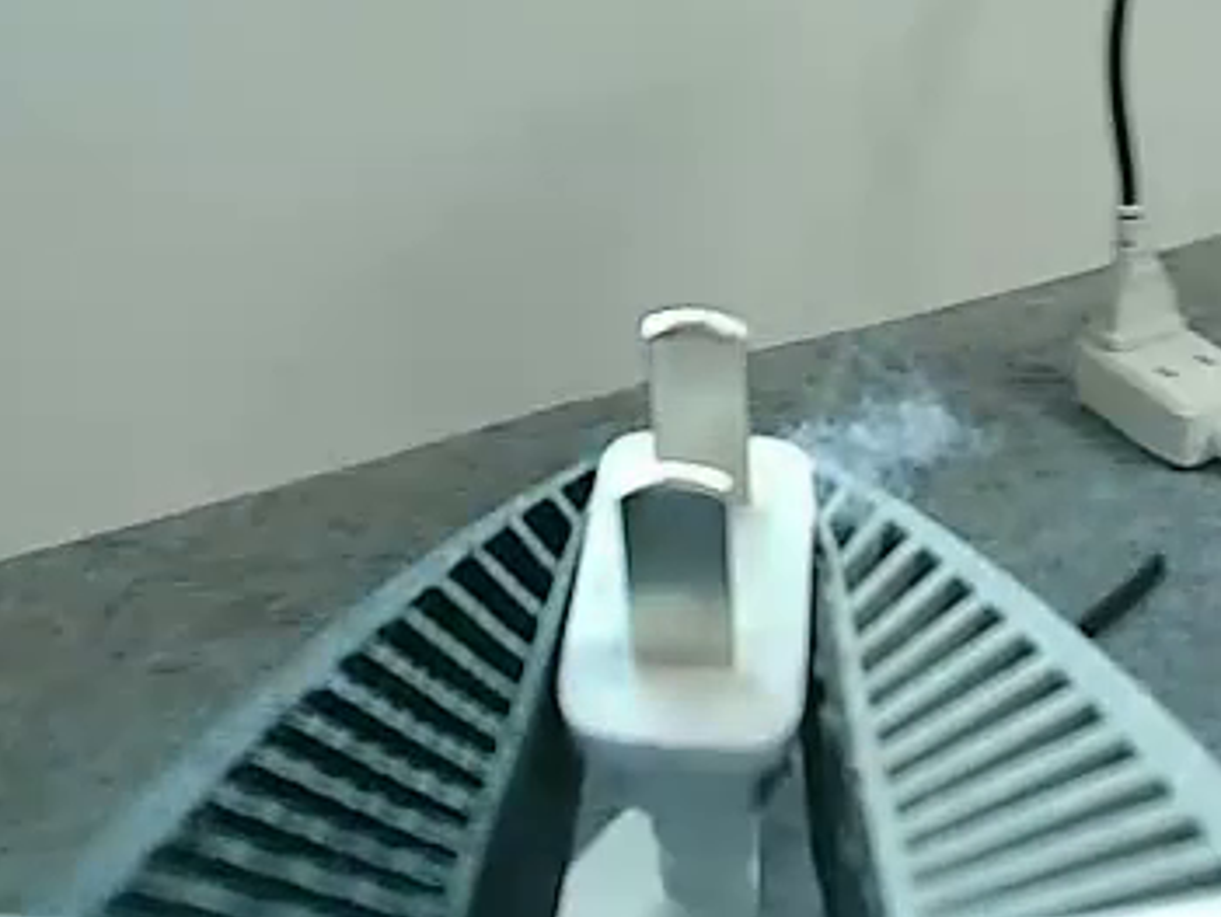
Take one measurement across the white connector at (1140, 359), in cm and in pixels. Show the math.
True size: about 3.7 cm
Endpoints: (1082, 401), (1187, 326)
Apparent size = sqrt((1187 - 1082)^2 + (401 - 326)^2) = 129 px
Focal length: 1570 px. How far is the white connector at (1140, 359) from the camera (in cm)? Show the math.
Depth = focal length * true size / apparent size = 1570 * 3.7 / 129 = 45.0 cm
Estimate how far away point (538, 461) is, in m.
0.463
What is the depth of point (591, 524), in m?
0.118
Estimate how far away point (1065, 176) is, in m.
0.535
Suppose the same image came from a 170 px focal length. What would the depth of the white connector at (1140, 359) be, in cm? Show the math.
Depth = focal length * true size / apparent size = 170 * 3.7 / 129 = 4.9 cm
